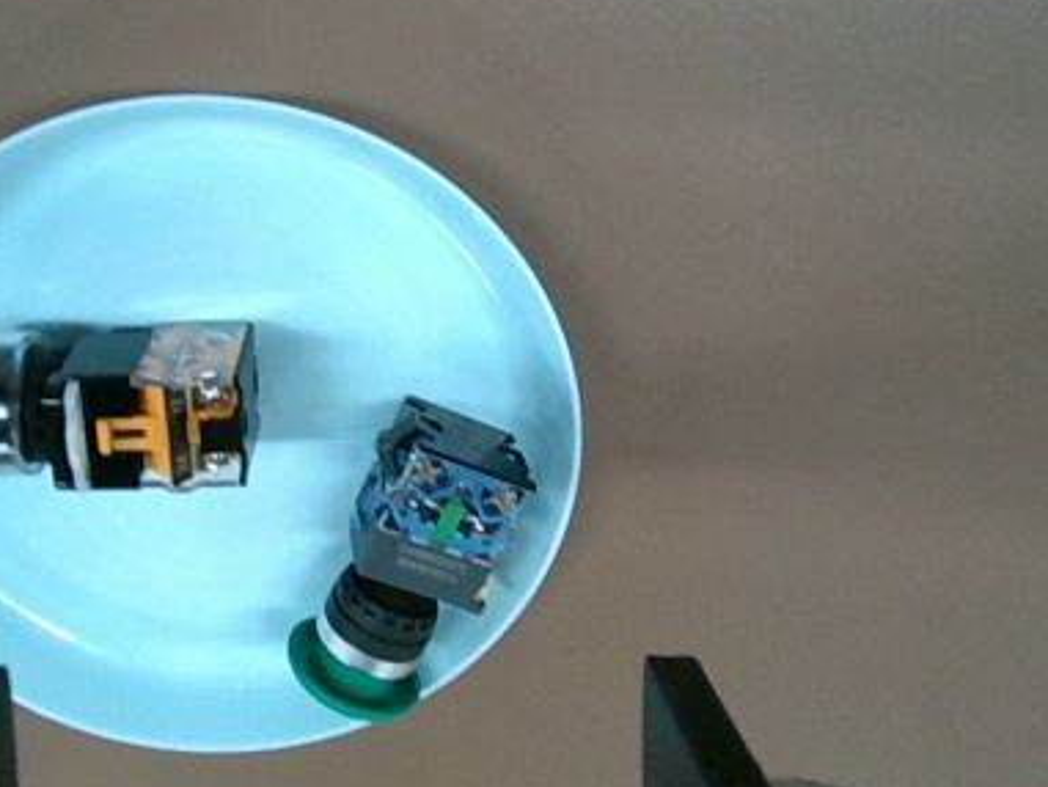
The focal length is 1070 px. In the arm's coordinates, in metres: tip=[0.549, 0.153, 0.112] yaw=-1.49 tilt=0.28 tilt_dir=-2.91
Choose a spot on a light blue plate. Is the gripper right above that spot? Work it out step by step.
Light blue plate: pixel (138, 612)
Spot straight below the gripper: (340, 351)
Offset right in the picture ≈ -0.060 m
Offset up in the picture ≈ -0.079 m
Picture right, in the arm's axes = (cos(yaw), sin(yaw)) = (cos(-1.49), sin(-1.49)) = (0.081, -0.997)
Picture up, in the arm's axes = (-sin(yaw), cos(yaw)) = (0.997, 0.081)
Move = offset right × picture right + offset up × picture up = -0.060 × (0.081, -0.997) + (-0.079) × (0.997, 0.081) = (-0.084, 0.053) m
New position = tip + move = (0.549, 0.153) + (-0.084, 0.053) = (0.465, 0.206) m
Distance to move = √((-0.084)² + 0.053²) = 0.099 m
Lined up (within 0.02 m)? 0.099 ≥ 0.02, so no
